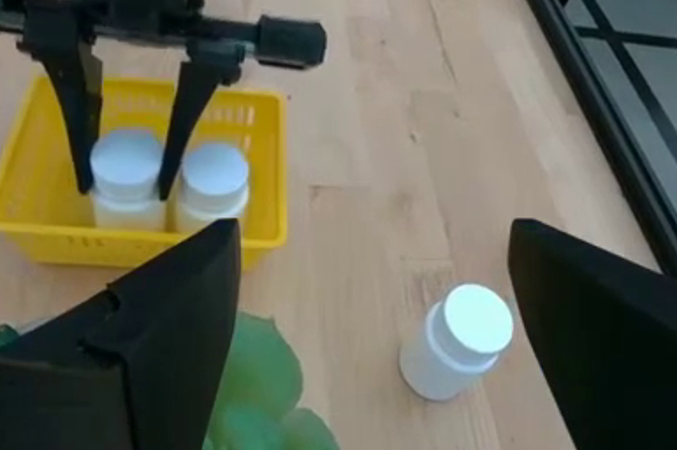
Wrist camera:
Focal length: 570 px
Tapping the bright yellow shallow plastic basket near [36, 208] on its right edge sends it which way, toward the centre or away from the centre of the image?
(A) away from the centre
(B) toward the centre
(A) away from the centre
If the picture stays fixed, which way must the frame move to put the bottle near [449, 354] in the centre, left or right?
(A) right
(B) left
(A) right
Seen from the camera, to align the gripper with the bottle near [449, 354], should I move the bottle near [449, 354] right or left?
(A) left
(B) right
(A) left
